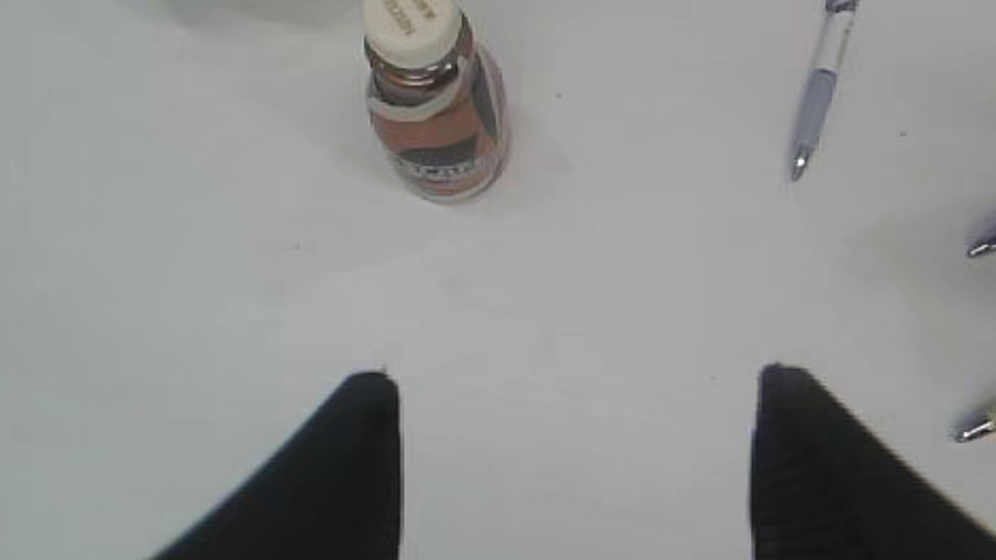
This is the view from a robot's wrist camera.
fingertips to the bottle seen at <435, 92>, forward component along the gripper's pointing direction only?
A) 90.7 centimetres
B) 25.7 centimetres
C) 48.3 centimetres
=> B
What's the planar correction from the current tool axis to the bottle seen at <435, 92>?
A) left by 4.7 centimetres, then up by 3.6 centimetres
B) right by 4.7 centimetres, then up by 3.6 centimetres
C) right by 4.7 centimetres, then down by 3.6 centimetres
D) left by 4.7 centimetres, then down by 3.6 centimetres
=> D
